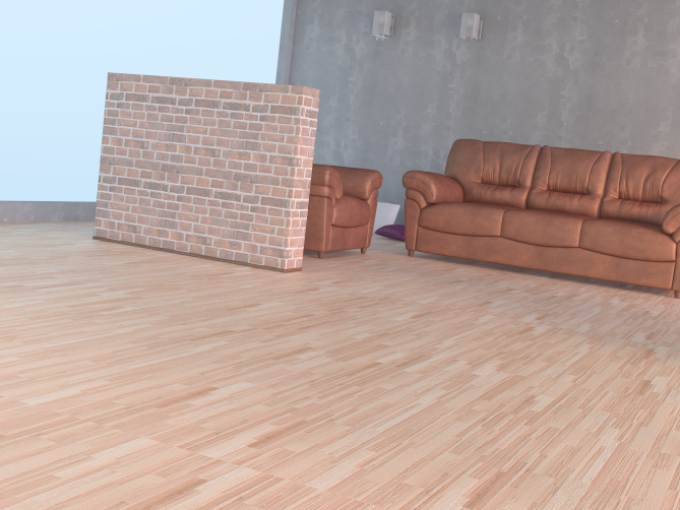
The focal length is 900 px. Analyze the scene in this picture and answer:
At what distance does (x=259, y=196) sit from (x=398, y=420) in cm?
293

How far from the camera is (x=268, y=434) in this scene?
7.09ft

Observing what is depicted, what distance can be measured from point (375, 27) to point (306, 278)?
4.30 metres

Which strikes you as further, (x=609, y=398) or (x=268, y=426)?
(x=609, y=398)

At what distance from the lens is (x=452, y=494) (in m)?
1.90

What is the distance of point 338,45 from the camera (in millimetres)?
8938

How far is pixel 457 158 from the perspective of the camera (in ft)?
24.2

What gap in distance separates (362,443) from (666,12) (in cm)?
654

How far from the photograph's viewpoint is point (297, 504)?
5.75 ft

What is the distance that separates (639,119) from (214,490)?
677 cm

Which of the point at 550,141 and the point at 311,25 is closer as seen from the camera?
the point at 550,141

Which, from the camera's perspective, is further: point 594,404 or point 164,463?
point 594,404

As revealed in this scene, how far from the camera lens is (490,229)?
653 cm

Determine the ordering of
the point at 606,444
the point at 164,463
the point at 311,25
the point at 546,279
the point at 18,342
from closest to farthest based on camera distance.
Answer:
1. the point at 164,463
2. the point at 606,444
3. the point at 18,342
4. the point at 546,279
5. the point at 311,25

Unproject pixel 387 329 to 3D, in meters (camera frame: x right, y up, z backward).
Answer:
(0.20, -0.31, -3.71)

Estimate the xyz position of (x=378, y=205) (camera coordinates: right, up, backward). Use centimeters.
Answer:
(37, 47, -857)

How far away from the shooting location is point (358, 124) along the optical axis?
8882mm

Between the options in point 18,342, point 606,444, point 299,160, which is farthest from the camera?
point 299,160

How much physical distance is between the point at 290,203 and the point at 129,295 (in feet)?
4.79

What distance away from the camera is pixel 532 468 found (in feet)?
6.98

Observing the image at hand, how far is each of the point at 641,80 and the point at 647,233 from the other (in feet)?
7.13

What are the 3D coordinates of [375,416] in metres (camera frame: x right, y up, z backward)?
(0.09, -0.43, -2.42)

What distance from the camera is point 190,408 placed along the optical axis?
7.54 feet
